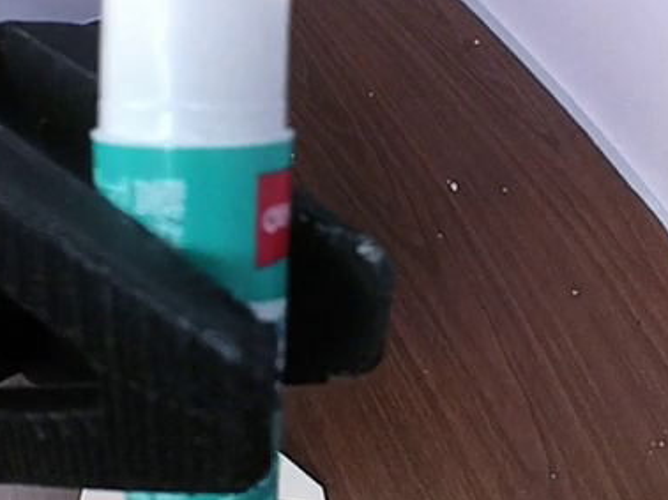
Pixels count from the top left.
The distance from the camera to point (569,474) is 39.0 centimeters.
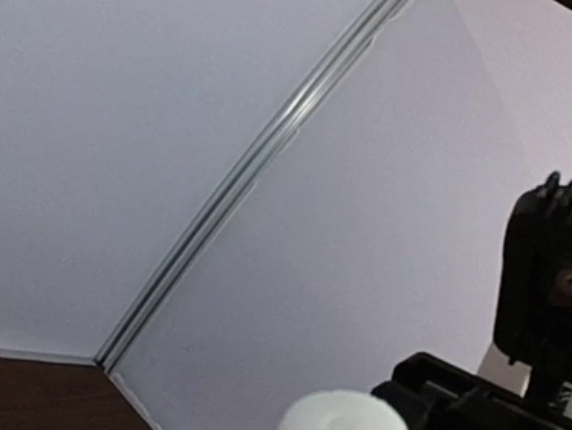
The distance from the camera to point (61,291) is 68.3 centimeters.
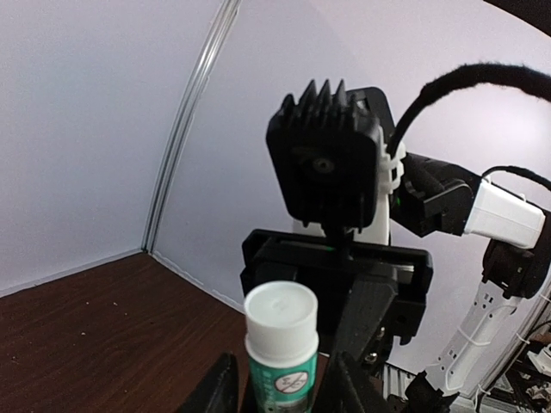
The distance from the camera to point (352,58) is 57.9 centimeters.
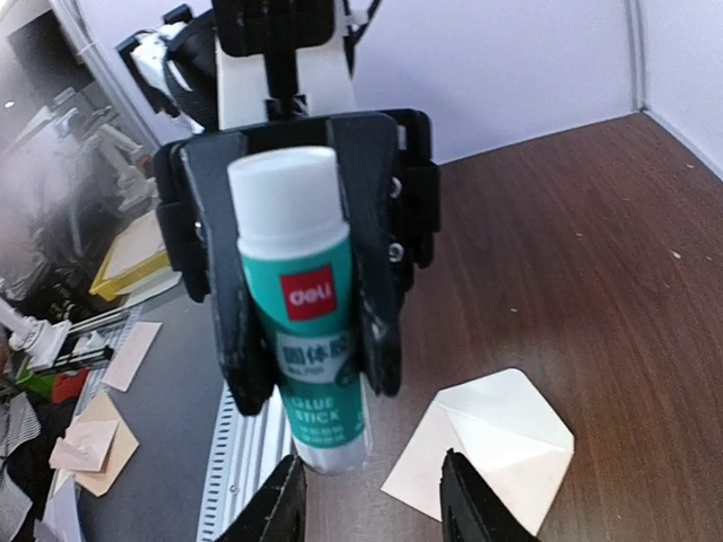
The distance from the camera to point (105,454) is 49.2 centimeters.
